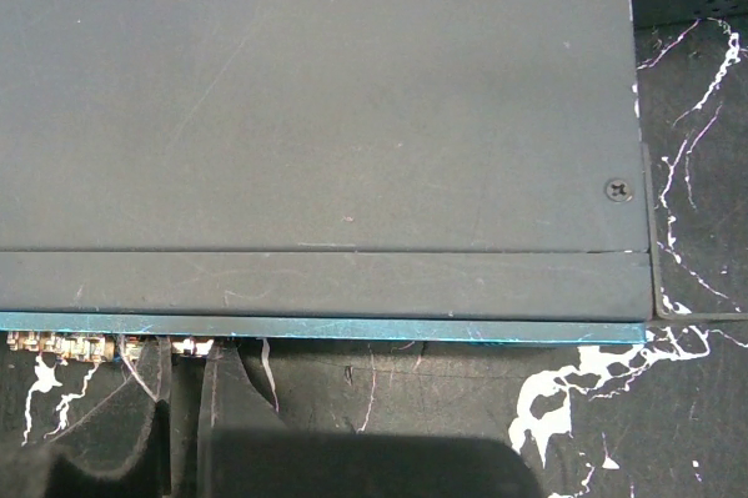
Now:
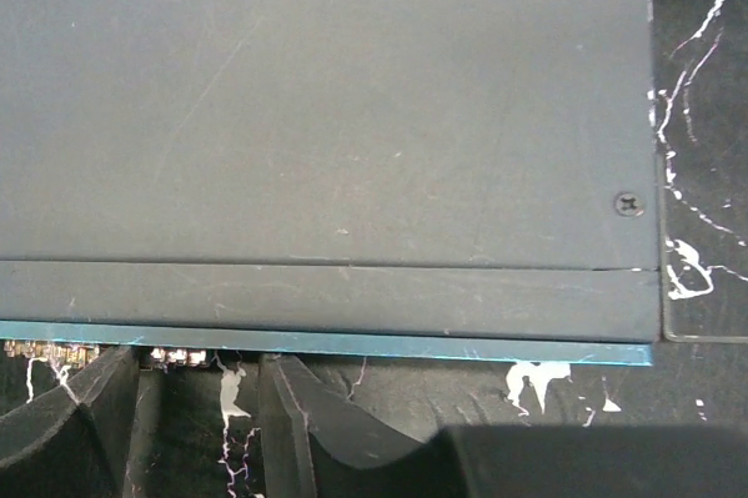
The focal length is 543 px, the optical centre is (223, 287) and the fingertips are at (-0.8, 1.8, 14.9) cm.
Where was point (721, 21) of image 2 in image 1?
[720, 95]
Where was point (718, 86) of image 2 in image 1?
[717, 157]
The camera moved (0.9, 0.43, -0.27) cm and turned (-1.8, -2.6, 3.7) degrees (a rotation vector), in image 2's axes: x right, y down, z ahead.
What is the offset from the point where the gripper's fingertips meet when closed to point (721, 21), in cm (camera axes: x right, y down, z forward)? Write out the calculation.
Same point in image 1: (720, 95)
Lens distortion: small
Without the rotation = (720, 95) rotated by (1.8, 2.6, -3.7) degrees = (759, 32)
Disparity in x = 759 - 721 = 38 px
Pixels from centre = 759 - 223 = 536 px
Depth = (focal length * move right - pixels from centre * move ahead) / disparity = (543 * 0.9 - 536 * (-0.27)) / 38 = (488.7 - (-144.72)) / 38 = 633.42 / 38 = 16.7 cm
Right of the camera: about 15.5 cm
Down from the camera: about -8.3 cm
Offset = (right, down, depth) - fingertips = (15.5, -8.3, 16.7) - (-0.8, 1.8, 14.9) = (16.3, -10.1, 1.8) cm
Between the fingers? no
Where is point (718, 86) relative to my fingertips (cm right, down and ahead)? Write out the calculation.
Same point in image 1: (717, 157)
Lens distortion: small
Without the rotation = (717, 157) rotated by (1.8, 2.6, -3.7) degrees = (758, 98)
Disparity in x = 758 - 718 = 40 px
Pixels from centre = 758 - 223 = 535 px
Depth = (focal length * move right - pixels from centre * move ahead) / disparity = (543 * 0.9 - 535 * (-0.27)) / 40 = (488.7 - (-144.45)) / 40 = 633.15 / 40 = 15.8 cm
Right of the camera: about 14.6 cm
Down from the camera: about -5.9 cm
Offset = (right, down, depth) - fingertips = (14.6, -5.9, 15.8) - (-0.8, 1.8, 14.9) = (15.4, -7.7, 0.9) cm
Between the fingers? no
